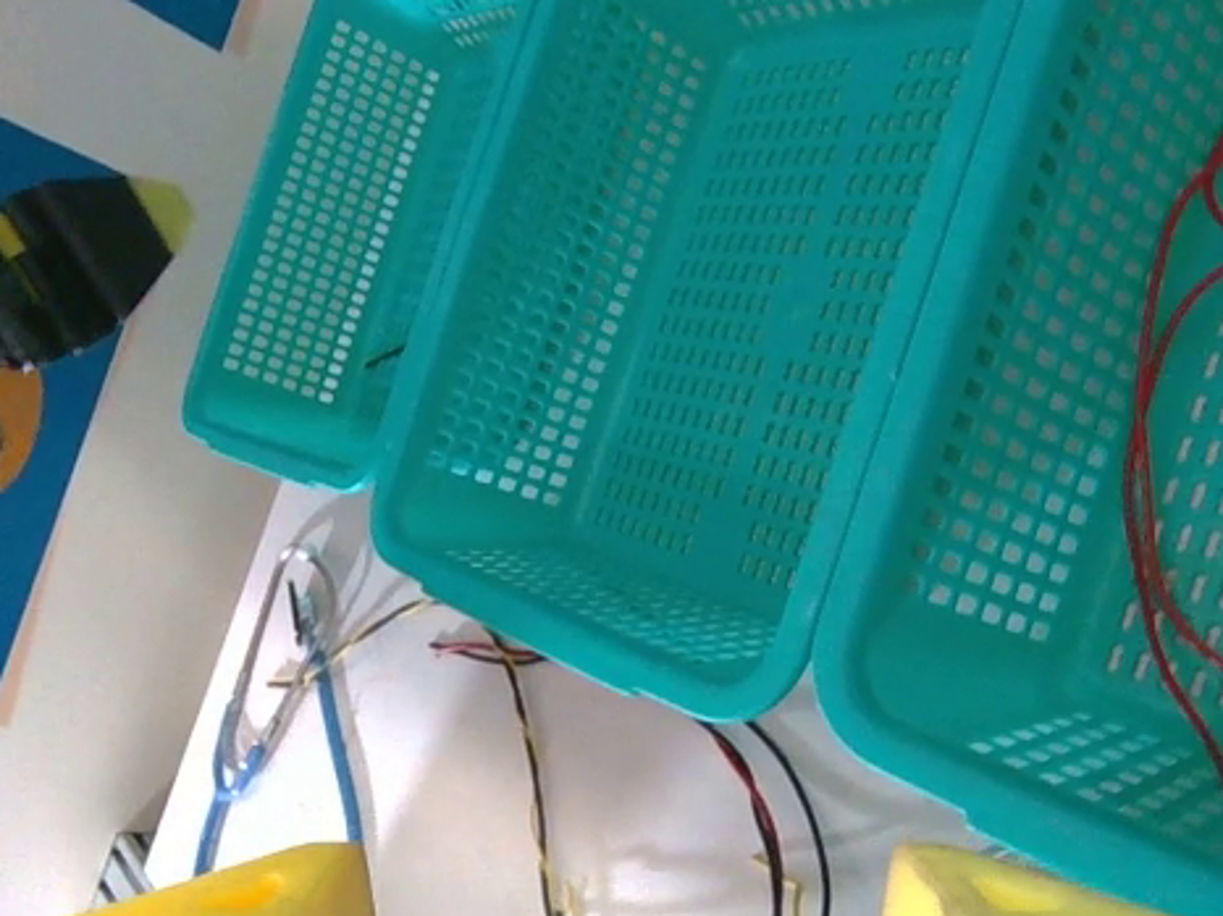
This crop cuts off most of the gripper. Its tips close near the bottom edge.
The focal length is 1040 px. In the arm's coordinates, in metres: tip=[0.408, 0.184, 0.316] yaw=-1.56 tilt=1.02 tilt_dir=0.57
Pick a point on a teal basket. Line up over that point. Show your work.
Teal basket: pixel (982, 657)
Spot straight below the gripper: (1191, 890)
Error right in the picture ≈ -0.065 m
Error up in the picture ≈ 0.073 m
Picture right, in the arm's axes = (cos(yaw), sin(yaw)) = (cos(-1.56), sin(-1.56)) = (0.011, -1.000)
Picture up, in the arm's axes = (-sin(yaw), cos(yaw)) = (1.000, 0.011)
Move = error right * picture right + error up * picture up = -0.065 * (0.011, -1.000) + 0.073 * (1.000, 0.011) = (0.072, 0.066) m
Goal = tip + move = (0.408, 0.184) + (0.072, 0.066) = (0.480, 0.250) m
Length of the move = sqrt(0.072^2 + 0.066^2) = 0.098 m
Lined up before the move (within 0.02 m)? 0.098 >= 0.02, so no
